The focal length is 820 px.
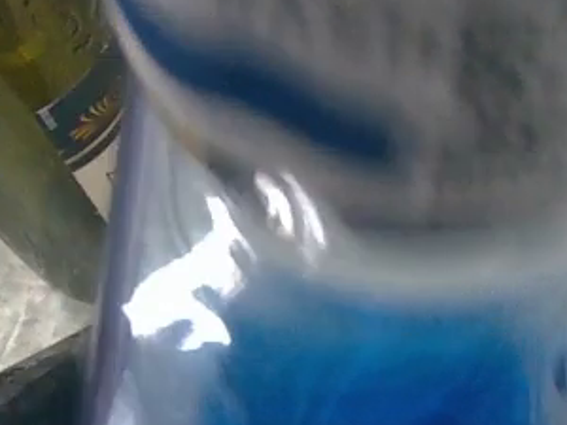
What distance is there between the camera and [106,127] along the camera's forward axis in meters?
0.239

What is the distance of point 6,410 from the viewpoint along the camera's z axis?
0.349 feet

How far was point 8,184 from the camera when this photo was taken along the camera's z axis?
24.0 cm

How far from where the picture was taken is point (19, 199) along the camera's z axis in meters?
0.250

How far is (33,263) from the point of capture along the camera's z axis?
1.047 ft

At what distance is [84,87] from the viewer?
8.69 inches

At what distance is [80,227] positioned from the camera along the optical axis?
10.77 inches

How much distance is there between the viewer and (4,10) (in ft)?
0.632

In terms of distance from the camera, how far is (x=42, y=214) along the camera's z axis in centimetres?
26.0
